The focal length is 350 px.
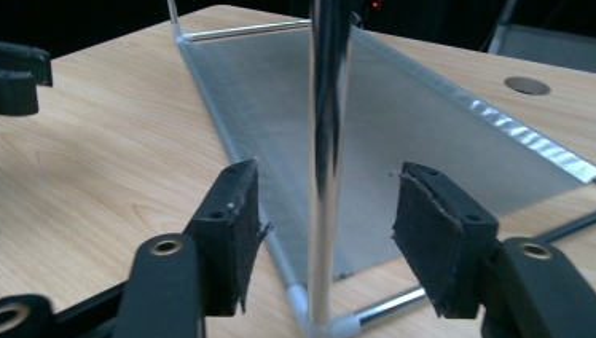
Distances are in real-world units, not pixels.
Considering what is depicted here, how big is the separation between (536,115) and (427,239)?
346 millimetres

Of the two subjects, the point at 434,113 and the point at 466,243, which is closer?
the point at 466,243

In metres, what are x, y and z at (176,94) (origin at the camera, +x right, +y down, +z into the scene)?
(-0.134, -0.082, 0.384)

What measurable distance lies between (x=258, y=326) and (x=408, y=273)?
0.305 ft

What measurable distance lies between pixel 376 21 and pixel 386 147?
1.80 meters

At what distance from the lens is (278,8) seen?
4.790 ft

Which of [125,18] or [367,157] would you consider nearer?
[367,157]

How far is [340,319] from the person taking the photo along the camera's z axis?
0.17m

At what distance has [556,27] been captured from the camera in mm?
1451

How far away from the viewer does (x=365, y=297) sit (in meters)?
0.19

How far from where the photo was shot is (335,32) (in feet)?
0.23

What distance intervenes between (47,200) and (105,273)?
0.09 metres

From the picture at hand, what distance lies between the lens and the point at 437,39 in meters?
1.52

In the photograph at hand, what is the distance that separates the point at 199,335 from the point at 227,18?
25.24 inches

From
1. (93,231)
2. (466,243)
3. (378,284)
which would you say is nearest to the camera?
(466,243)

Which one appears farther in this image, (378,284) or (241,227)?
(378,284)

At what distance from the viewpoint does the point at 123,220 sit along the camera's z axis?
239 mm

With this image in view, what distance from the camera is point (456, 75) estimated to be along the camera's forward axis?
1.403ft

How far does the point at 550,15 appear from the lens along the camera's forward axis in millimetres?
1435

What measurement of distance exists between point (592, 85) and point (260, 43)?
424 mm

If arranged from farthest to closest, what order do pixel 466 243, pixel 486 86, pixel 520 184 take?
1. pixel 486 86
2. pixel 520 184
3. pixel 466 243

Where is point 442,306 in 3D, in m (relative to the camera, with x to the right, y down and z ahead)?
(0.034, 0.032, 0.080)

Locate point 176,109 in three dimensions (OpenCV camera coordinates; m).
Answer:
(-0.126, -0.062, 0.359)
